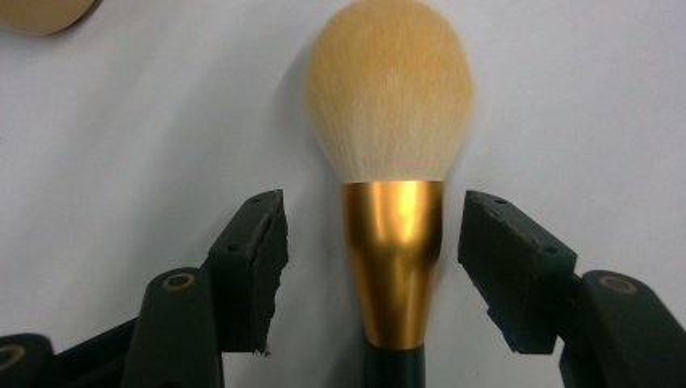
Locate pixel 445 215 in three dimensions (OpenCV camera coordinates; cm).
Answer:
(3.4, 0.7, 11.7)

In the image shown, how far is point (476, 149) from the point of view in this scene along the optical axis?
119mm

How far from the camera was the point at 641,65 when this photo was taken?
0.121 meters

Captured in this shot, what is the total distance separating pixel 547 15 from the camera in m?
0.122

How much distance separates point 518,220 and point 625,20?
0.326 ft

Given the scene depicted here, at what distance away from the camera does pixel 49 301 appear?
0.115 m

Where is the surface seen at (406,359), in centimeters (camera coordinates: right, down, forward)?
(1.7, 4.5, 9.6)

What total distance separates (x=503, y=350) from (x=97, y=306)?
0.135 m

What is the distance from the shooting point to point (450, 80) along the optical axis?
0.088m

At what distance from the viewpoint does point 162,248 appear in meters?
0.116

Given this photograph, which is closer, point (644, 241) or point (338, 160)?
point (338, 160)

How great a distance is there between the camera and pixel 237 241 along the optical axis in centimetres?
6.8

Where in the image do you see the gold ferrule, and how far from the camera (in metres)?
[395,259], 0.093 metres

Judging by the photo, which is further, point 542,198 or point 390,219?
point 542,198

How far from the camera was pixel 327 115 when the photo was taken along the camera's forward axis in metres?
0.089

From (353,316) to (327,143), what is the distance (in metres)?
0.059

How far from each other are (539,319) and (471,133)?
0.068 metres

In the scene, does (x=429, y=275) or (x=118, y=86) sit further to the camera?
(x=118, y=86)
